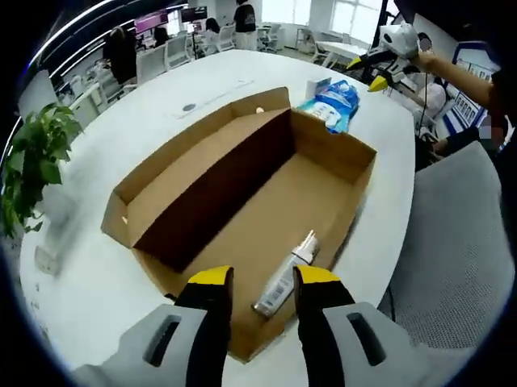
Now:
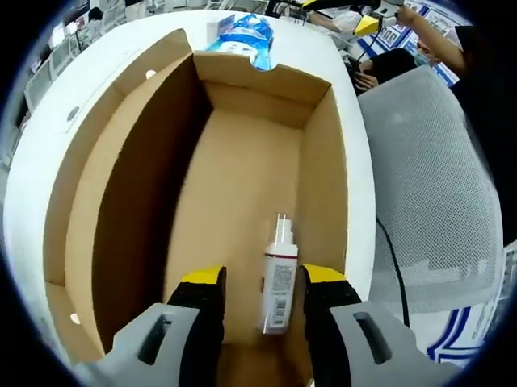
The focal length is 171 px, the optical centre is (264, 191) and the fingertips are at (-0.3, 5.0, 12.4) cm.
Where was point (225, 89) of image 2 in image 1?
[307, 139]
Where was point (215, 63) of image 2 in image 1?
[302, 120]
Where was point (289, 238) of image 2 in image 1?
[311, 248]
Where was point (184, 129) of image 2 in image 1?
[271, 157]
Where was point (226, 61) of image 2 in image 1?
[310, 121]
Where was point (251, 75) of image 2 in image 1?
[324, 135]
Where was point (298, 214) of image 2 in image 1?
[327, 237]
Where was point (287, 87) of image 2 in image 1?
[347, 150]
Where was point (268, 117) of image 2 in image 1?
[331, 169]
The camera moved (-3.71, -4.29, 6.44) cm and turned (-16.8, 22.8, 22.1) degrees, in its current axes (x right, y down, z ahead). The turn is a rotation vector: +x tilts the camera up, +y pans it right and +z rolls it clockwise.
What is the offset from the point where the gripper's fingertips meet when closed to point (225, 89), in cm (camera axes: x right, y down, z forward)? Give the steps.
Match in image 1: (307, 139)
Lens distortion: too large to triangulate
Depth by eye ≈ 16.8 cm
Right of the camera ≈ -4.4 cm
Down from the camera ≈ -11.8 cm
Offset = (right, down, depth) − fingertips = (-4.4, -11.8, 16.8) − (-0.3, 5.0, 12.4) = (-4.1, -16.8, 4.4) cm
Would closing now pinch that exact spot? no
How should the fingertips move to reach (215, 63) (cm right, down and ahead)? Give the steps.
Match in image 1: (302, 120)
Lens distortion: too large to triangulate
Depth by eye ≈ 13.3 cm
Right of the camera ≈ -5.0 cm
Down from the camera ≈ -13.1 cm
Offset = (right, down, depth) − fingertips = (-5.0, -13.1, 13.3) − (-0.3, 5.0, 12.4) = (-4.7, -18.1, 0.9) cm
Would closing now pinch that exact spot? no
